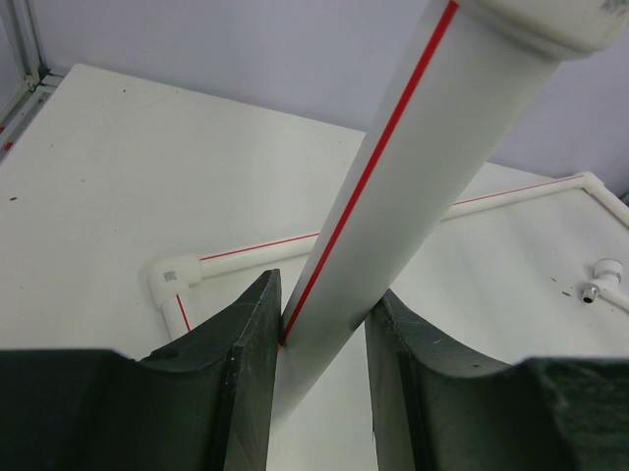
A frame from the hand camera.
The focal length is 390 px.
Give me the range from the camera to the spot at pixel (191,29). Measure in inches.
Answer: About 22.1 inches.
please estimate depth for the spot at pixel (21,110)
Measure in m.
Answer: Estimated at 0.522 metres.
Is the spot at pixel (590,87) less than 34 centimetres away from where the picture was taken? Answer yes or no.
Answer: No.
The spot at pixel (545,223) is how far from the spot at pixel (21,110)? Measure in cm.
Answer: Roughly 85.6 centimetres.
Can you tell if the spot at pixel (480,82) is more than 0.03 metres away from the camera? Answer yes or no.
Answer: Yes.
